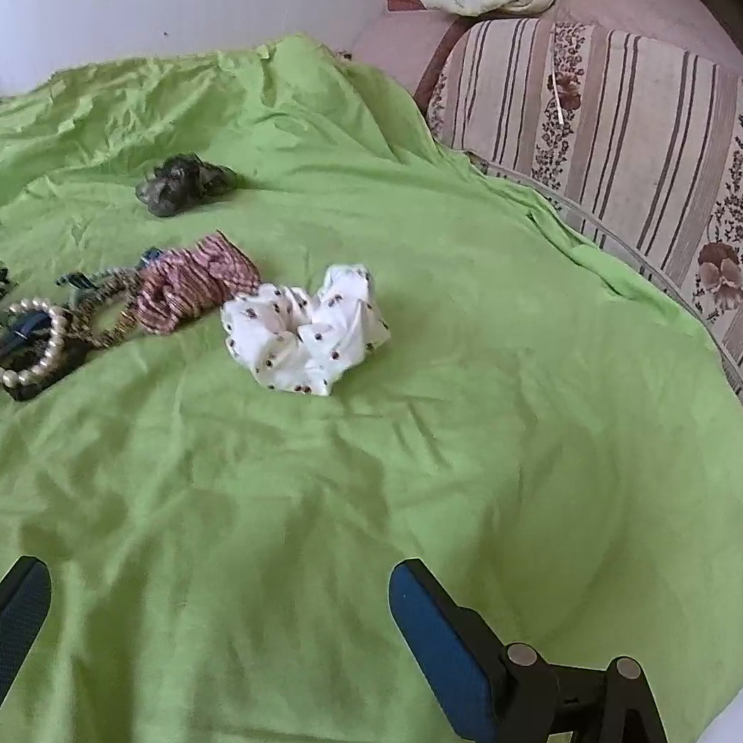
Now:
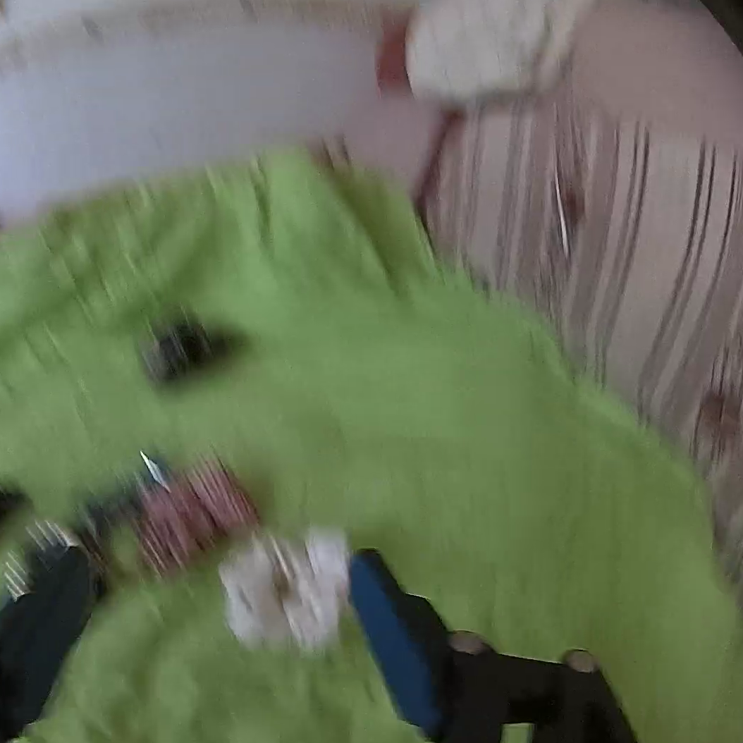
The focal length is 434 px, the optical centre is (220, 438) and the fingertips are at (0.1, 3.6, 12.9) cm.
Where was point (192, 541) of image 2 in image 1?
[188, 300]
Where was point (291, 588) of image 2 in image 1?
[305, 323]
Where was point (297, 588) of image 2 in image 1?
[312, 321]
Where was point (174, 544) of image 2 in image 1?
[168, 293]
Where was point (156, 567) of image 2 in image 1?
[146, 320]
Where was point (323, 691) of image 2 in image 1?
[347, 436]
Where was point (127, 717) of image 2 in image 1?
[93, 470]
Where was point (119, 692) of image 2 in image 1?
[86, 442]
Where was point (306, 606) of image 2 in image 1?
[323, 338]
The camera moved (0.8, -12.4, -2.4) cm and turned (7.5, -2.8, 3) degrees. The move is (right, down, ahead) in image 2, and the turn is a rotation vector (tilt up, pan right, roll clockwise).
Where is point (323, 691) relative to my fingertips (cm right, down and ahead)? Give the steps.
In image 1: (347, 436)
Lens distortion: too large to triangulate
Estimated depth ≈ 21.0 cm
Right of the camera ≈ 5.9 cm
Down from the camera ≈ 14.2 cm
Offset = (right, down, depth) − fingertips = (5.9, 14.2, 21.0) − (0.1, 3.6, 12.9) = (5.8, 10.6, 8.1) cm
Is that point where the fingertips would close? no
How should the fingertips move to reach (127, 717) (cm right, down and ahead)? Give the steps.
In image 1: (93, 470)
Lens distortion: too large to triangulate
Estimated depth ≈ 21.3 cm
Right of the camera ≈ -5.4 cm
Down from the camera ≈ 16.4 cm
Offset = (right, down, depth) − fingertips = (-5.4, 16.4, 21.3) − (0.1, 3.6, 12.9) = (-5.5, 12.8, 8.4) cm
Is that point where the fingertips would close? no
